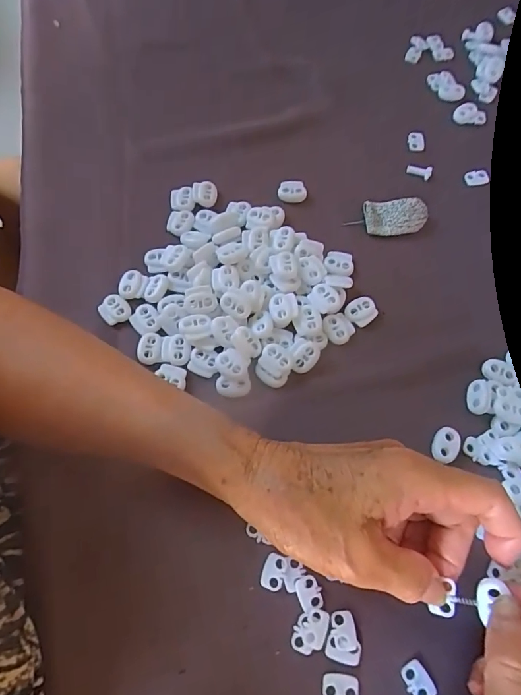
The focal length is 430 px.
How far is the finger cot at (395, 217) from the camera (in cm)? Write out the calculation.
Edges: (363, 220), (428, 215)
Physical span: about 5.0 cm
Span in the image = sqrt((428 - 363)^2 + (220 - 215)^2) = 65 px
Depth = focal length * physical span / span in the image = 430 * 5.0 / 65 = 33.1 cm
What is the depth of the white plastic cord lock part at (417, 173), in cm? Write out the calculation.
Edges: (405, 172), (432, 174)
Physical span: about 2.1 cm
Span in the image = sqrt((432 - 405)^2 + (174 - 172)^2) = 27 px
Depth = focal length * physical span / span in the image = 430 * 2.1 / 27 = 33.4 cm
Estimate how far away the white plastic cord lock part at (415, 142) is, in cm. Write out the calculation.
Edges: (416, 131), (416, 152)
Physical span: about 1.8 cm
Span in the image = 152 - 131 = 21 px
Depth = focal length * physical span / span in the image = 430 * 1.8 / 21 = 36.9 cm
